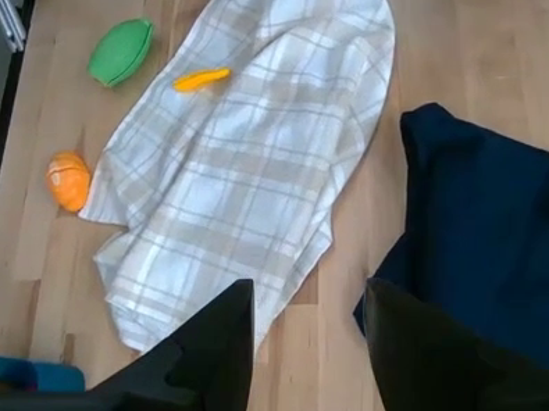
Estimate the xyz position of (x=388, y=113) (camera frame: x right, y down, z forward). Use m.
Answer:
(0.104, -0.085, 0.417)

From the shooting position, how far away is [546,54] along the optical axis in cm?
38.6

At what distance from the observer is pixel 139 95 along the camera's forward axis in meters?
0.521

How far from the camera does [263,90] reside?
0.439 meters

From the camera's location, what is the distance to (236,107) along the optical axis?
0.443 meters

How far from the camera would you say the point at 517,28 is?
1.318 feet

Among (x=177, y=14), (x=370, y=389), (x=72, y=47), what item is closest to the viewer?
(x=370, y=389)

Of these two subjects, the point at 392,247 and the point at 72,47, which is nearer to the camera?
the point at 392,247

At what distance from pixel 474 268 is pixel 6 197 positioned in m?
0.520

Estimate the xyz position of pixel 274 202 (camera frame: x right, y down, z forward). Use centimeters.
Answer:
(0.0, -0.3, 39.4)

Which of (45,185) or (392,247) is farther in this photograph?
(45,185)

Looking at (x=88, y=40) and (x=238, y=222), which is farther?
(x=88, y=40)

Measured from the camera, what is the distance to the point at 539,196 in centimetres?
35.0

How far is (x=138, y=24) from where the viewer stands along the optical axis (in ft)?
1.685

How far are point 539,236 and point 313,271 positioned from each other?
0.587ft

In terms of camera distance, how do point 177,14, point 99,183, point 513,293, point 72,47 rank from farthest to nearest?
1. point 72,47
2. point 177,14
3. point 99,183
4. point 513,293

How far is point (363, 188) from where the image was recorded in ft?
1.322

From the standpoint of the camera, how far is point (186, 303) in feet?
1.320

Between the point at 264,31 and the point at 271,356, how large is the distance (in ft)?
1.004

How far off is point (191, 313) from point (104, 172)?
0.655ft

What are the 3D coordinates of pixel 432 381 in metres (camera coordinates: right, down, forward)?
(0.025, 0.028, 0.070)

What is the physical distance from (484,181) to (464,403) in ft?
1.030

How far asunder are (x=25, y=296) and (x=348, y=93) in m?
0.402
